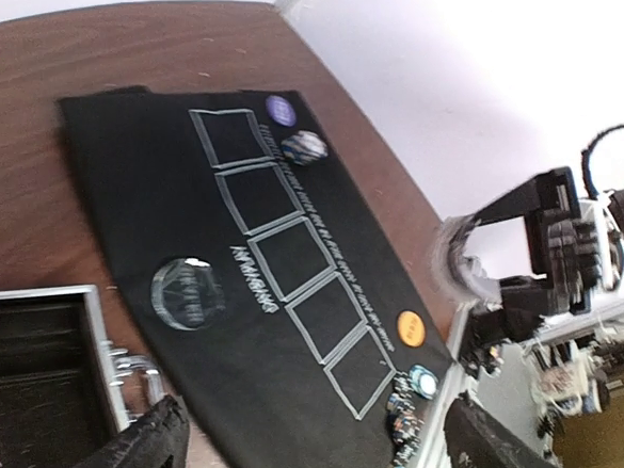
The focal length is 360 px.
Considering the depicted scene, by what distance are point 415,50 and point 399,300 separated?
1.593 ft

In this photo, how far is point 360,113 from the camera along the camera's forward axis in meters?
0.674

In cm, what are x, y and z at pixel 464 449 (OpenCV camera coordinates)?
(4.1, 5.8, 7.8)

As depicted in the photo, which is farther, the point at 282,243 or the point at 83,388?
the point at 282,243

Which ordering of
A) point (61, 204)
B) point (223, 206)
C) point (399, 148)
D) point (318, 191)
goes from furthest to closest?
point (399, 148) > point (318, 191) > point (223, 206) > point (61, 204)

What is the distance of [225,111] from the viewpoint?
404 millimetres

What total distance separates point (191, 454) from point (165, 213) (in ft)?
0.671

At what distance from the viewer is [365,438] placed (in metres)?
0.344

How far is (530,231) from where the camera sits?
0.237 m

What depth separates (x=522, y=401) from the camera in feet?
2.156

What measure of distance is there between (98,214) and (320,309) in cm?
24.5

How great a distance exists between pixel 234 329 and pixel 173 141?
192mm

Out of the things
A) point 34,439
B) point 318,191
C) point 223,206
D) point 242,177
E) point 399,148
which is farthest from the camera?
point 399,148

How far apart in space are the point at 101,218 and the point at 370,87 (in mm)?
614

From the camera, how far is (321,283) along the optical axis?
0.404 meters

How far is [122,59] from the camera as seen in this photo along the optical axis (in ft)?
1.125

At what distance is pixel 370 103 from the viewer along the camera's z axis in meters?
0.724

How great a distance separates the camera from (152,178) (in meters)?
0.301

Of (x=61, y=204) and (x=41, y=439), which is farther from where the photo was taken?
(x=61, y=204)

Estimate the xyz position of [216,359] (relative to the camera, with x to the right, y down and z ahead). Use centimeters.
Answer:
(-8.0, 10.5, 28.1)

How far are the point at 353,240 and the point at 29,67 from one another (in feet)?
1.444

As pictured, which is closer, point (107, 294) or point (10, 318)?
point (10, 318)

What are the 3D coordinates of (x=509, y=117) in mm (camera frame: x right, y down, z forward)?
(382, -226, 601)
